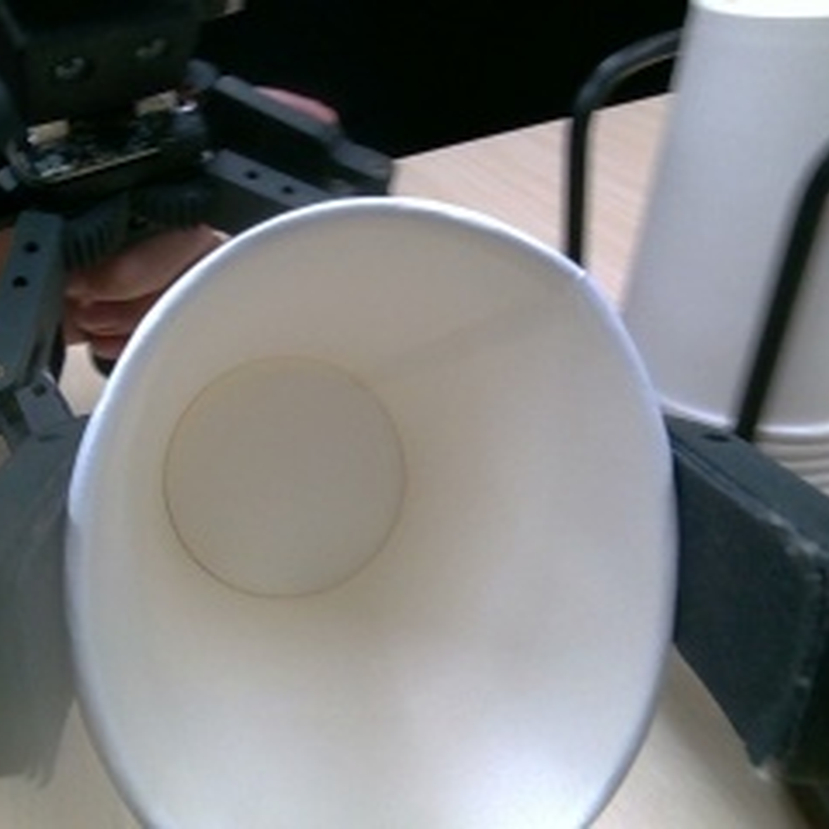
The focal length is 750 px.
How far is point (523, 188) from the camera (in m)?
0.460
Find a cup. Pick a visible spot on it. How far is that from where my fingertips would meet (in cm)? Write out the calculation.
Where the fingertips would meet: at (365, 456), depth ≈ 11.2 cm
Cup: at (371, 519), depth ≈ 13.9 cm
Forward = object depth - fingertip depth = 13.9 - 11.2 = 2.7 cm
Right of the fingertips ≈ 0.3 cm
Down from the fingertips ≈ 1.3 cm
Distance = sqrt(forward^2 + right^2 + down^2) = sqrt(2.7^2 + 0.3^2 + 1.3^2) = 3.0 cm
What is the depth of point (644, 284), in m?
0.194
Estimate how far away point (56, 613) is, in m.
0.073
